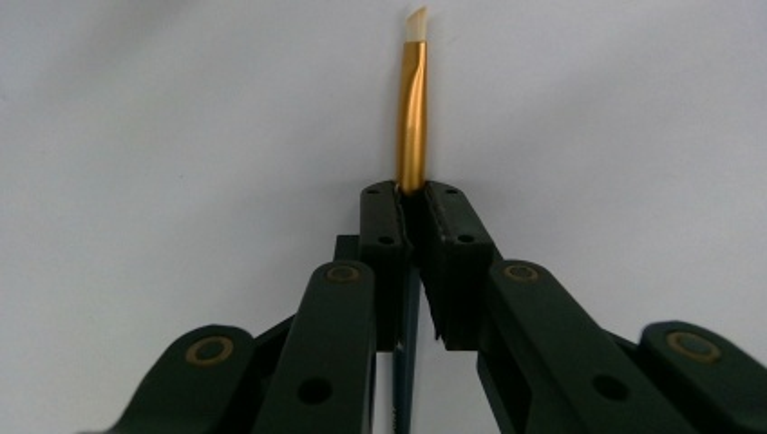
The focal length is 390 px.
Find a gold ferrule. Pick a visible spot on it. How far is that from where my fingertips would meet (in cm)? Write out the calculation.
Where the fingertips would meet: pixel (419, 239), depth ~ 11.2 cm
Gold ferrule: pixel (411, 122), depth ~ 9.5 cm
Forward = object depth - fingertip depth = 9.5 - 11.2 = -1.7 cm
Right of the fingertips ~ -0.3 cm
Down from the fingertips ~ -3.0 cm
Straight-line distance = sqrt(forward**2 + right**2 + down**2) = sqrt((-1.7)**2 + (-0.3)**2 + (-3.0)**2) = 3.5 cm
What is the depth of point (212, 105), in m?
0.09
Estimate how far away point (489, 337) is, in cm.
7.3
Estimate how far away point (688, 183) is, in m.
0.11
